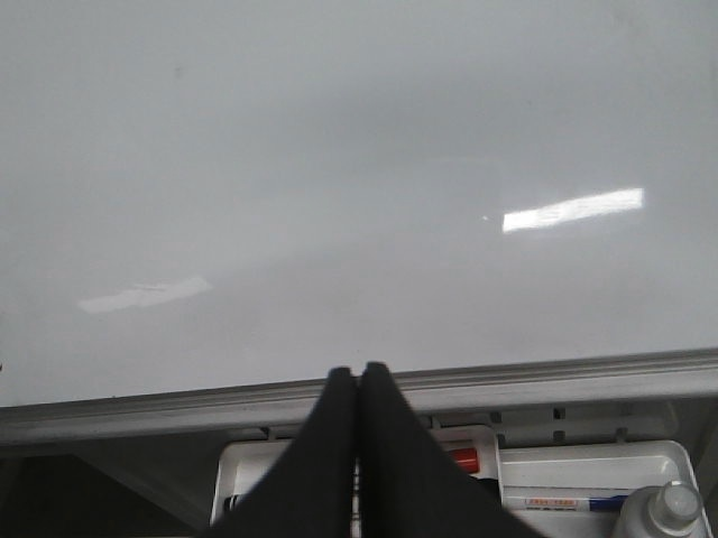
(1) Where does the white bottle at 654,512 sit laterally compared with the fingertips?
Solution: Close to 14.2cm to the right.
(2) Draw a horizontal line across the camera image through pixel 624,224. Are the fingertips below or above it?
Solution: In the camera image, the fingertips are below pixel 624,224.
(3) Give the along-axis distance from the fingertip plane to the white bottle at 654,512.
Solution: About 10.7cm along the axis.
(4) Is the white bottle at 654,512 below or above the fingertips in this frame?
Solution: The white bottle at 654,512 appears below the fingertips in the frame.
